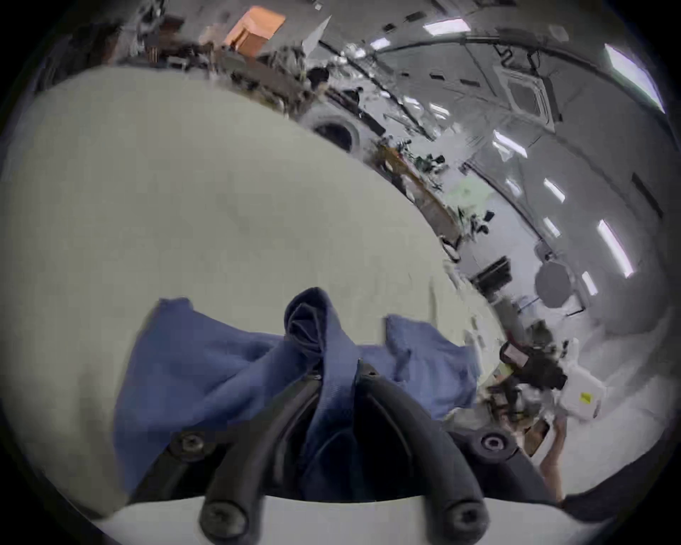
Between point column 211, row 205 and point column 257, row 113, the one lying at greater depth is point column 257, row 113.
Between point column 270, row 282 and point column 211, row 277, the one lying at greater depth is point column 270, row 282.
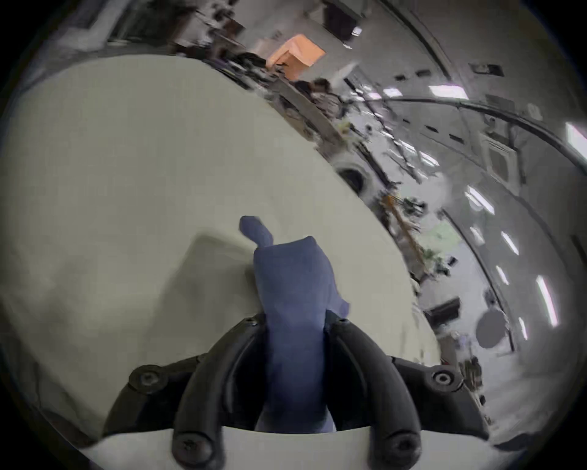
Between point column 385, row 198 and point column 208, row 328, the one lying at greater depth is point column 385, row 198.
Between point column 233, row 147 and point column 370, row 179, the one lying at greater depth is point column 370, row 179.
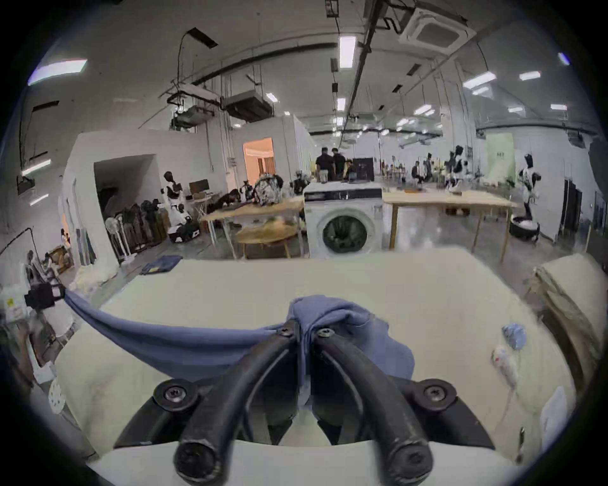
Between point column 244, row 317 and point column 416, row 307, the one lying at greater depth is point column 244, row 317.
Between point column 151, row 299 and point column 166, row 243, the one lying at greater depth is point column 166, row 243.
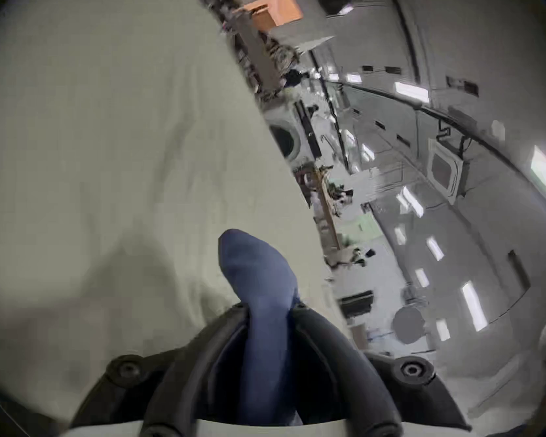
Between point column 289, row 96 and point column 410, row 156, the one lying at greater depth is point column 410, row 156.
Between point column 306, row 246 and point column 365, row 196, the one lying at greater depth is point column 365, row 196.
